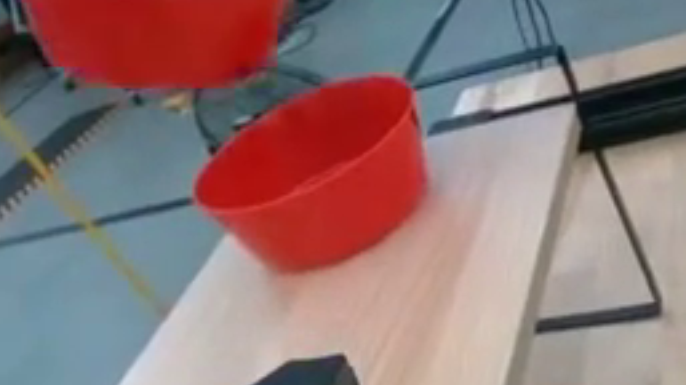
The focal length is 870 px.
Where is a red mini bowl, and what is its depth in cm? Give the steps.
Location: (172, 30)
Opposite edges: (29, 7), (282, 14)
Span in the image = √((282 − 29)² + (14 − 7)²) = 253 px
True span ≈ 10.3 cm
Distance = focal length × true span ÷ span in the image = 870 × 10.3 ÷ 253 = 35.4 cm
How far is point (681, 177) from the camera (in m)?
0.62
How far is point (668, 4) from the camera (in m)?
2.90
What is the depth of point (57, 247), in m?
3.28
